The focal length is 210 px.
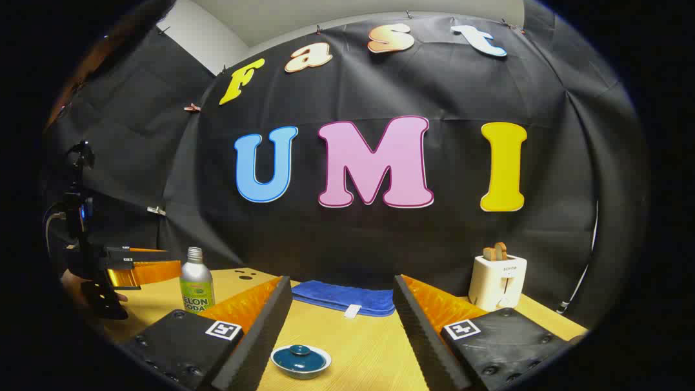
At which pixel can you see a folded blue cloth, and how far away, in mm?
[344,298], 595 mm

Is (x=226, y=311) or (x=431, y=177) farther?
(x=431, y=177)

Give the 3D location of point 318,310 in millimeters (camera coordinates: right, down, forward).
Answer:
(-84, 385, 525)

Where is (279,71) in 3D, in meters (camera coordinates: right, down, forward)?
(-0.400, -0.826, 0.970)

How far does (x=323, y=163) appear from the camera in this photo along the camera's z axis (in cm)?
77.0

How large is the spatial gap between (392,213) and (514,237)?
443 mm

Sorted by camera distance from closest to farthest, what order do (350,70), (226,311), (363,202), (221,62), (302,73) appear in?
(226,311)
(363,202)
(350,70)
(302,73)
(221,62)

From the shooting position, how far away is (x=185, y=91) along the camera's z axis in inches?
42.07

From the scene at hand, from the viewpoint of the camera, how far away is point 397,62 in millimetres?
717

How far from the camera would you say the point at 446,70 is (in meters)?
0.62

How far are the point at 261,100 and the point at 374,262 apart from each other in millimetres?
1054

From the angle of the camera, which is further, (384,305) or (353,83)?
(353,83)

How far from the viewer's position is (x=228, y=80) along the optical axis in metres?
1.17

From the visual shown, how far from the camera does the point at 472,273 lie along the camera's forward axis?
22.17 inches

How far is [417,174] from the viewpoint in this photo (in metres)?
0.65

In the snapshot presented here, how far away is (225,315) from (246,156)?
0.97m

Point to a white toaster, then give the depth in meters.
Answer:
[498, 281], 0.376 meters

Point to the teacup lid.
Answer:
[301, 360]

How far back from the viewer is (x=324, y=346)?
0.32 meters

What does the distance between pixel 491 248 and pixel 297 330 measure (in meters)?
0.59
